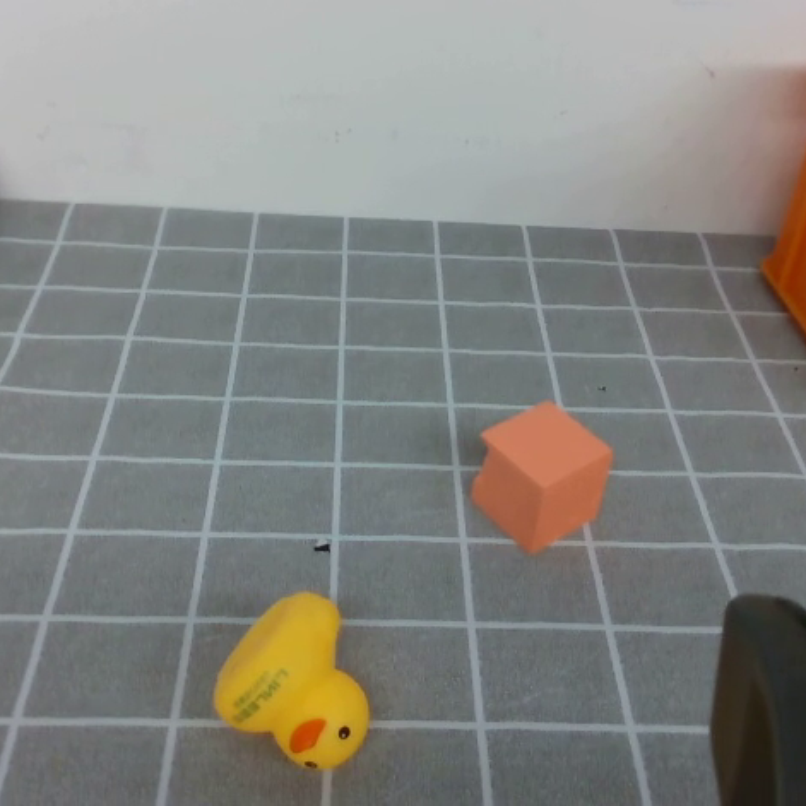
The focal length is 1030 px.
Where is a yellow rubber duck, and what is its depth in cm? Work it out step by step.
Pixel: (279, 687)
Edges: (240, 641), (369, 712)
Apparent size = √((369 - 240)² + (712 - 641)²) = 147 px
Real size ≈ 4.5 cm
Depth = focal length × real size / apparent size = 1030 × 4.5 / 147 = 31.5 cm
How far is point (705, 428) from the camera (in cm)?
47.2
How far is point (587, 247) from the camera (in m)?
0.57
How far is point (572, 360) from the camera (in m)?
0.50
